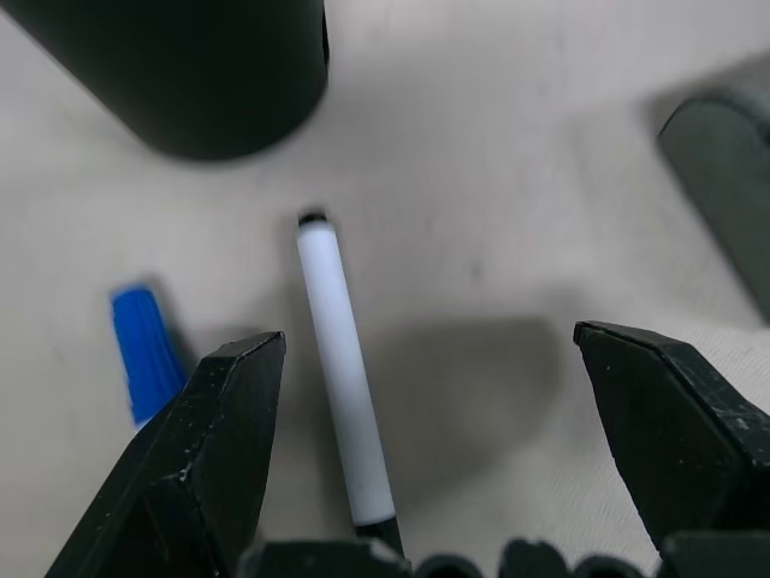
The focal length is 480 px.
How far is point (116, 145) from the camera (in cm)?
12.9
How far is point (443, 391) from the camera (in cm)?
10.7
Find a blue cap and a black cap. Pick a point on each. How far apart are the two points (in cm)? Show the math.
Blue cap: pixel (143, 353), depth ≈ 10.6 cm
Black cap: pixel (313, 218), depth ≈ 11.7 cm
Gap in the image plane ≈ 4.9 cm
Depth gap = 11.7 − 10.6 = 1.1 cm
Distance = √(gap in the image plane² + depth gap²) = √(4.9² + 1.1²) = 5.0 cm
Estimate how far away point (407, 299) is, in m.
0.114
